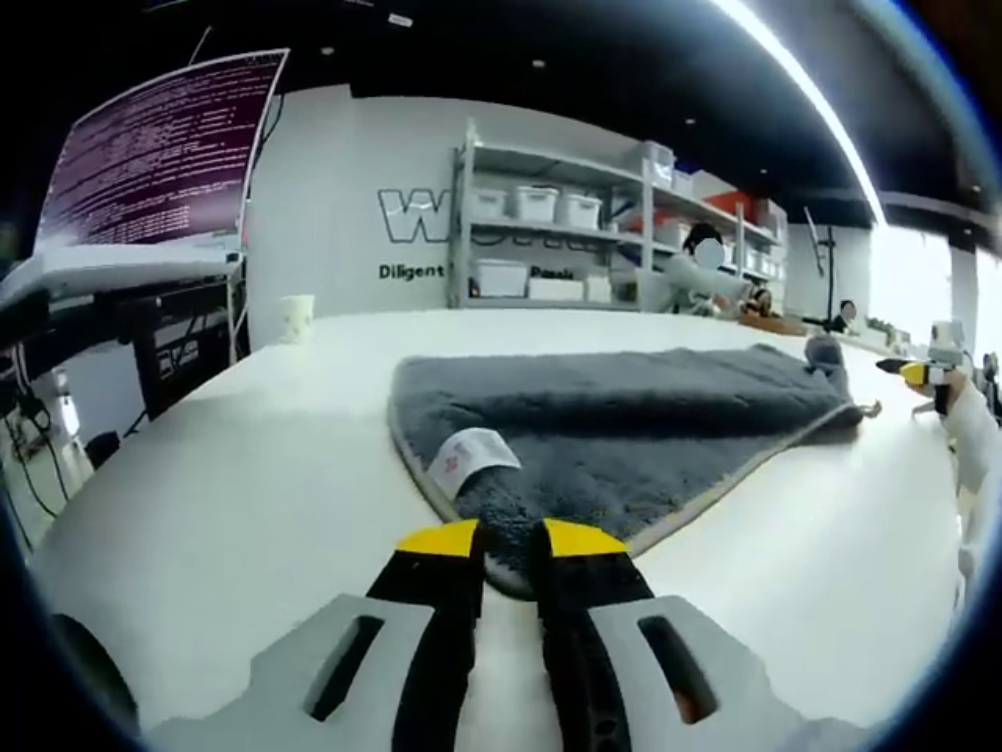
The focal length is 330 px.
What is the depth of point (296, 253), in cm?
203.9
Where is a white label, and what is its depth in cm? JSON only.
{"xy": [472, 450], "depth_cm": 16.5}
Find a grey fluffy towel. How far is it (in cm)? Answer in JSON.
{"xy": [628, 442], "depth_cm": 20.1}
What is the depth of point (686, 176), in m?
2.503
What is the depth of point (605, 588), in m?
0.071
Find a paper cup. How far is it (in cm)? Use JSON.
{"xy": [298, 306], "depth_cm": 49.5}
